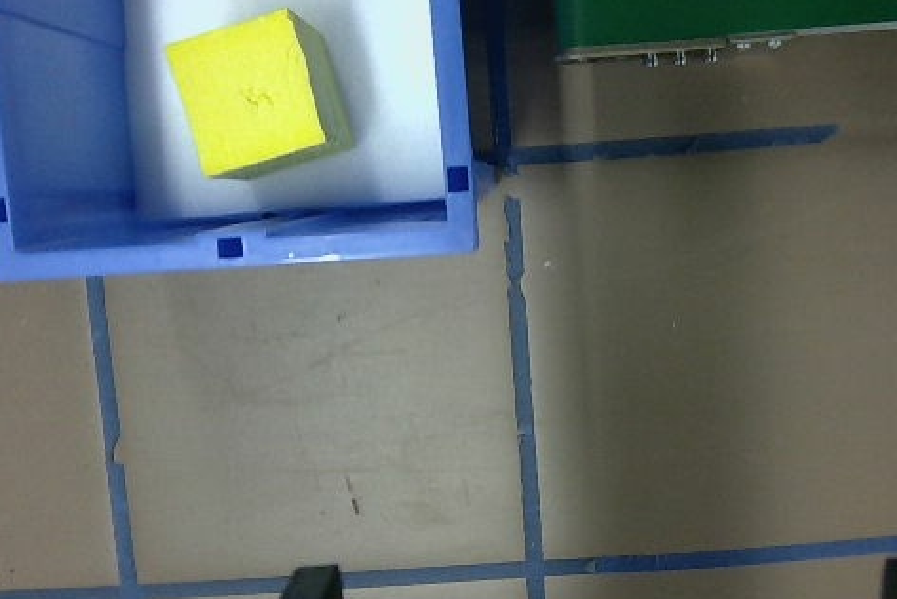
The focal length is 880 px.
For a 0.055 meters opening, is the yellow block at (x=259, y=90) narrow enough? No.
